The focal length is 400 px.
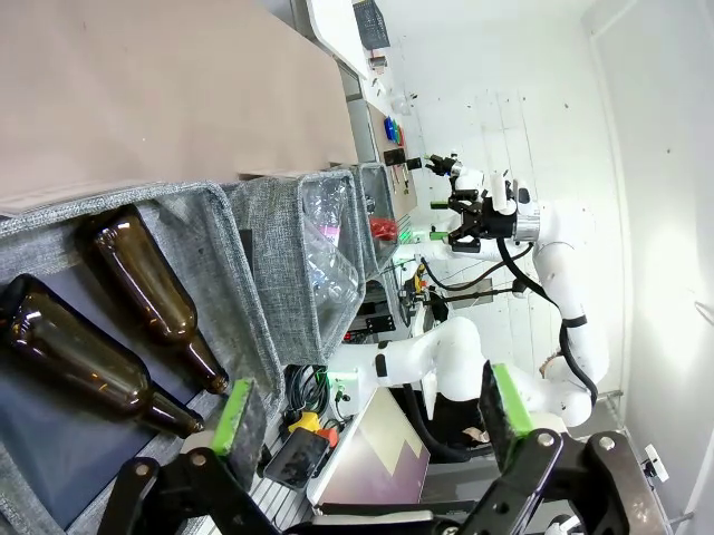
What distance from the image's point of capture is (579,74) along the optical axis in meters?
2.687

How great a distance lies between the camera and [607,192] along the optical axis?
2.957 metres

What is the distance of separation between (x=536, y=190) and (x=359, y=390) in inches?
110.04

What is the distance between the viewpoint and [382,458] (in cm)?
107.0

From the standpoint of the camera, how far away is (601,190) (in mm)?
2967

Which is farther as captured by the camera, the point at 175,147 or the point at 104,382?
the point at 175,147

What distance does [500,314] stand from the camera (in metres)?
3.514

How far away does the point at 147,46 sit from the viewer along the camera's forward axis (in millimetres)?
340

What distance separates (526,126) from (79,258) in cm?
337.0

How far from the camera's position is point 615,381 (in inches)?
138.33

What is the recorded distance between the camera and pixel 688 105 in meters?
1.568

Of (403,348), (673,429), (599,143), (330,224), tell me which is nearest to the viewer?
(330,224)

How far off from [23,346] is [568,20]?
145.95 inches

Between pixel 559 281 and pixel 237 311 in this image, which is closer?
pixel 237 311

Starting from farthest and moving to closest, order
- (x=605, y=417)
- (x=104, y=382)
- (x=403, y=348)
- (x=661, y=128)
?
(x=605, y=417) → (x=661, y=128) → (x=403, y=348) → (x=104, y=382)

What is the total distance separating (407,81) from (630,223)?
2.236 metres

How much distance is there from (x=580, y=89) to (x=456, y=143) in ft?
3.887

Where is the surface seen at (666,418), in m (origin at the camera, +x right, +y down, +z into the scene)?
(2.530, 1.187, 2.460)

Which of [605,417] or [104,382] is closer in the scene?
[104,382]

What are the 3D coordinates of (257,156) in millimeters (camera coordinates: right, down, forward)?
(-146, -170, 561)

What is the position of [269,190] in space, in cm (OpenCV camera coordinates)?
(-9.3, -8.9, 41.7)

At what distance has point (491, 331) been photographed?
3.596 metres
